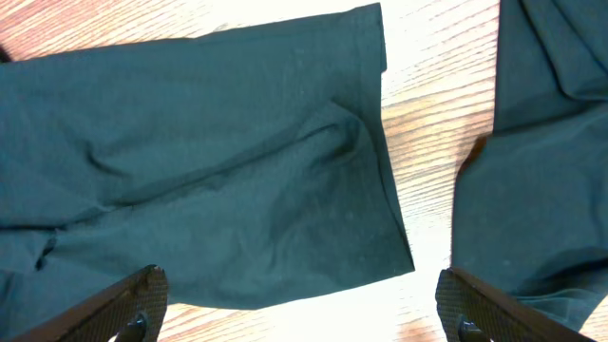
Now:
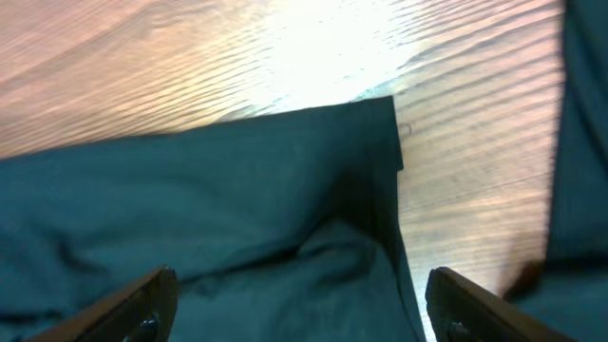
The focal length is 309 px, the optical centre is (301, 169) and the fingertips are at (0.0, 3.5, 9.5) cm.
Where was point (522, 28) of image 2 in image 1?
out of view
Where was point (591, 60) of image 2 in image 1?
out of view
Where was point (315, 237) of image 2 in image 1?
[310, 121]
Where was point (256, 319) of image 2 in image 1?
[259, 206]
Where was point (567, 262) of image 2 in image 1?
[509, 129]
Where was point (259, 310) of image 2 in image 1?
[262, 197]
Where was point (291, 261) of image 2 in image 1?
[288, 148]
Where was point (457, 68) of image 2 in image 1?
out of view
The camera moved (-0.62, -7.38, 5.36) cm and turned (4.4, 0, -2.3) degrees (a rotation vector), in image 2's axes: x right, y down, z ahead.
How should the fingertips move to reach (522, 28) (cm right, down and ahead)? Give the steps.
In image 1: out of view, so can't triangulate
Depth by eye ≈ 20.2 cm
Right of the camera ≈ 14.6 cm
Down from the camera ≈ -9.4 cm
From the fingertips = (right, down, depth) - fingertips = (14.6, -9.4, 20.2) - (0.0, 3.5, 9.5) = (14.6, -12.9, 10.7) cm
Is that point where the fingertips would close? no
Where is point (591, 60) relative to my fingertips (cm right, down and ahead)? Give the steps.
In image 1: out of view, so can't triangulate
Depth by eye ≈ 19.0 cm
Right of the camera ≈ 18.0 cm
Down from the camera ≈ -6.8 cm
From the fingertips = (right, down, depth) - fingertips = (18.0, -6.8, 19.0) - (0.0, 3.5, 9.5) = (18.0, -10.3, 9.5) cm
Is that point where the fingertips would close? no
